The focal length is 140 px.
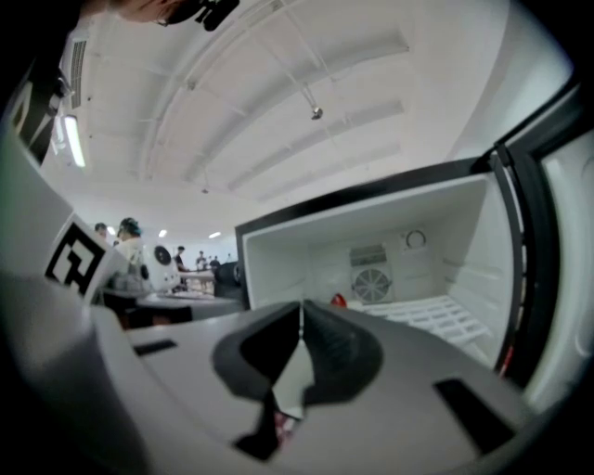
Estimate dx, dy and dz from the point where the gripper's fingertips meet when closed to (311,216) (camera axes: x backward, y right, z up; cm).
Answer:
(-6.3, 2.1, 7.5)

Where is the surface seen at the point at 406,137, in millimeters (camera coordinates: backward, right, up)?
(-2096, 2173, 1970)

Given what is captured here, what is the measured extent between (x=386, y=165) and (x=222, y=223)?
4501 millimetres

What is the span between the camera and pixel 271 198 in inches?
153.30

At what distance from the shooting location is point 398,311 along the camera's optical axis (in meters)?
0.231

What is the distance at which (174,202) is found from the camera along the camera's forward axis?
2.909 m

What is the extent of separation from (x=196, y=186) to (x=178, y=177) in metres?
0.527

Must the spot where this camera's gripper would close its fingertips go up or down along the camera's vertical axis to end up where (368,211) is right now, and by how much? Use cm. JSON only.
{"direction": "up", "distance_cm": 8.0}

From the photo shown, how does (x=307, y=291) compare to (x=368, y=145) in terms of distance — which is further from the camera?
(x=368, y=145)

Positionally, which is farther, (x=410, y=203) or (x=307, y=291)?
(x=307, y=291)

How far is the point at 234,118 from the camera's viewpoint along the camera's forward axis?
1.883 meters

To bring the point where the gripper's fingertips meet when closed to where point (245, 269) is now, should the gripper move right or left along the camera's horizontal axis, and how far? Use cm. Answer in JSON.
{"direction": "left", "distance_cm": 8.9}

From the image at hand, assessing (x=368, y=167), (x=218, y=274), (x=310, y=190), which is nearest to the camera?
(x=218, y=274)

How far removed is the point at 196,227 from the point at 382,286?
4407mm

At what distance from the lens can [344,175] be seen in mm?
3103

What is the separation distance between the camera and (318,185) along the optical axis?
3416mm

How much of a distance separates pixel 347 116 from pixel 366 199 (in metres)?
3.033

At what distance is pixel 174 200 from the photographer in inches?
115.01

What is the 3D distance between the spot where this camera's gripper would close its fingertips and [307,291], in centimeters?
28.8

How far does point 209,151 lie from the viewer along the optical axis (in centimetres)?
242.0

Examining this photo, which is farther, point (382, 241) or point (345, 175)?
point (345, 175)

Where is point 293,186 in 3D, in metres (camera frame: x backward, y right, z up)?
(-3.630, -0.176, 1.269)

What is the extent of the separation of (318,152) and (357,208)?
3.277m

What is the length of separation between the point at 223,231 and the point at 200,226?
26.82 inches

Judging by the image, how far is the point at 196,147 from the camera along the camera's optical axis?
2216 millimetres

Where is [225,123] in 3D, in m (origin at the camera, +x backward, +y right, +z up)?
(-1.937, -1.326, 1.973)

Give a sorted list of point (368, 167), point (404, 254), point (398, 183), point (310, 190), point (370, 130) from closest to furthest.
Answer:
point (398, 183) → point (404, 254) → point (370, 130) → point (368, 167) → point (310, 190)
